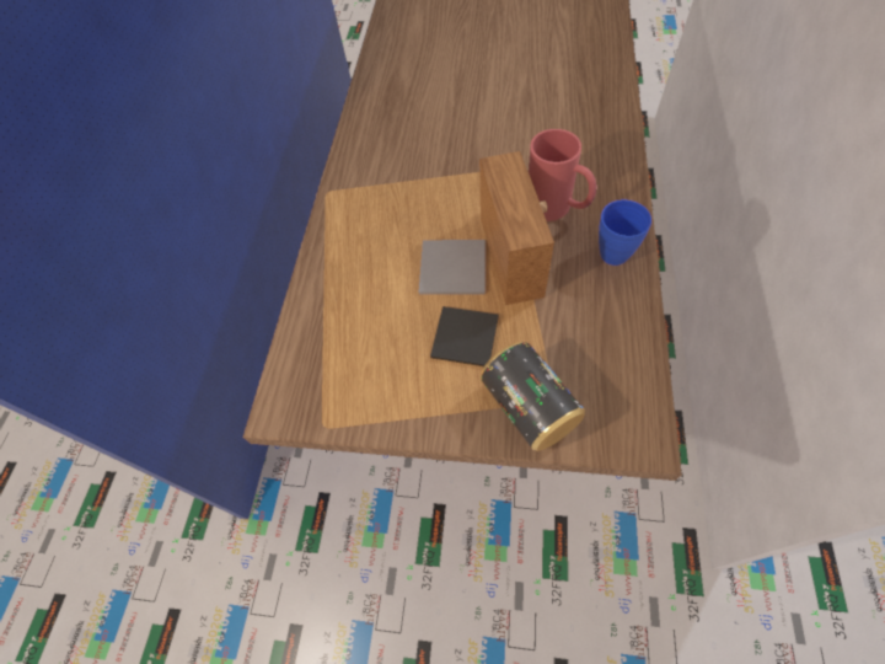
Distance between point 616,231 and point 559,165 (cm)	12.9
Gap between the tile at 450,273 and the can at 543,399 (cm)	11.6
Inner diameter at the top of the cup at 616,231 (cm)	6.0
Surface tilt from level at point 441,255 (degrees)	0
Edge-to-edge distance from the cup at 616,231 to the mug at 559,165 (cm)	3.4
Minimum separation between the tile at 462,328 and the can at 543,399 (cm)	1.6
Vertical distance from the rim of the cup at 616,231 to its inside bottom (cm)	7.4
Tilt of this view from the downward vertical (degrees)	30
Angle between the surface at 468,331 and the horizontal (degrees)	0
